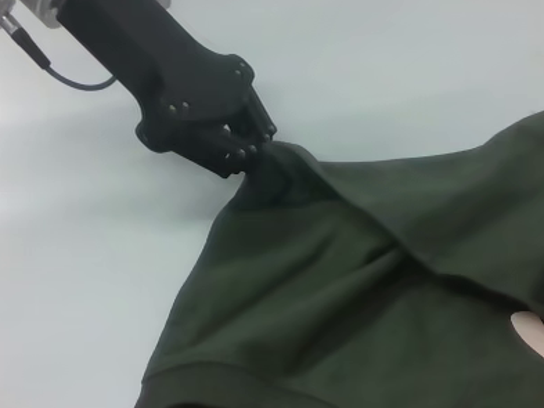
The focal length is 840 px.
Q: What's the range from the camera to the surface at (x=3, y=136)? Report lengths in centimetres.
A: 53.6 centimetres
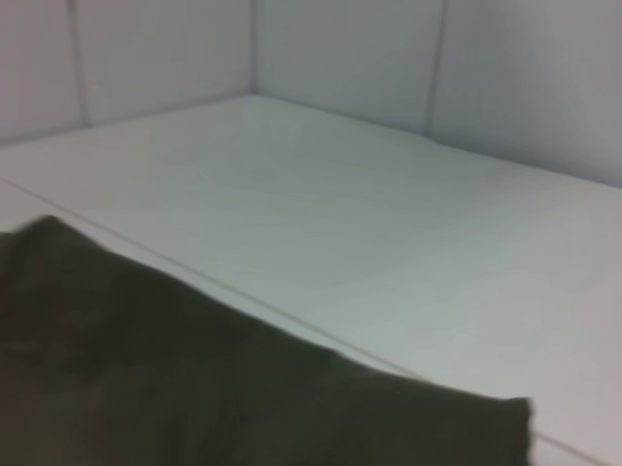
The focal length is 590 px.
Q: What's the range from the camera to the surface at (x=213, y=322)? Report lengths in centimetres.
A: 48.4 centimetres
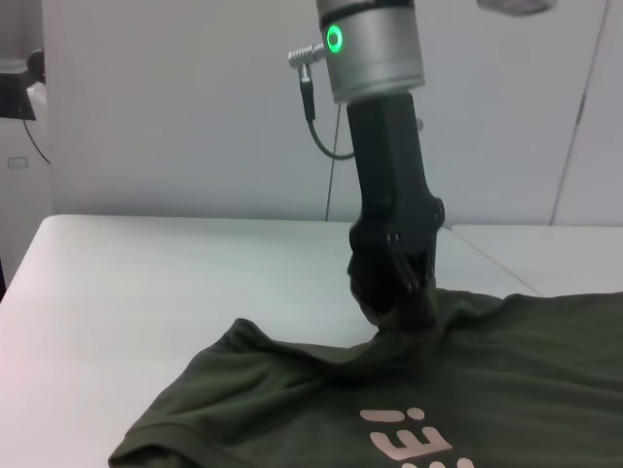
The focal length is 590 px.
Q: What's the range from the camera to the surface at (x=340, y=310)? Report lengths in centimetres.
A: 62.1 centimetres
